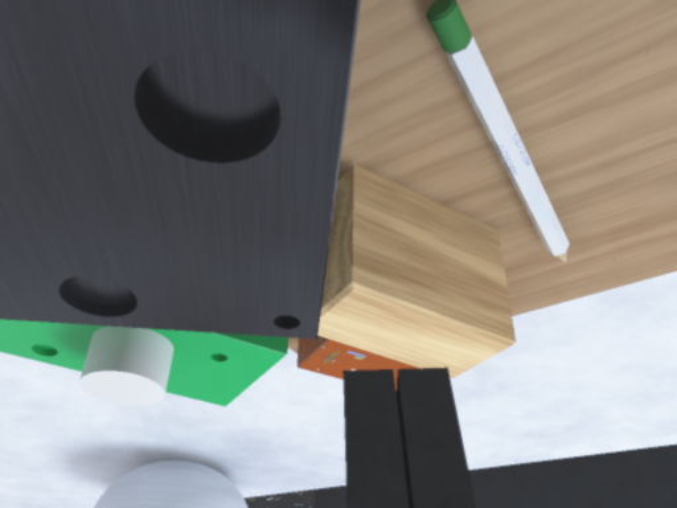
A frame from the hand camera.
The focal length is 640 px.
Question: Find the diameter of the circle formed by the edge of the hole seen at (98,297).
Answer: About 20 mm.

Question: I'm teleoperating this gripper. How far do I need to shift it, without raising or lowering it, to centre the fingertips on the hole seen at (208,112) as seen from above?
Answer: About 54 mm.

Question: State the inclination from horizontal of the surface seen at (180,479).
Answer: About 56 deg.

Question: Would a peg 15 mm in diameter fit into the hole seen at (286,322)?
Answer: No.

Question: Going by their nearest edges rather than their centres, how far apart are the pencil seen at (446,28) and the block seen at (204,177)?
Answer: About 24 mm.

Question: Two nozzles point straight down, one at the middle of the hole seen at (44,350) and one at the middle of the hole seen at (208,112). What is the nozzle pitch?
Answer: About 171 mm.

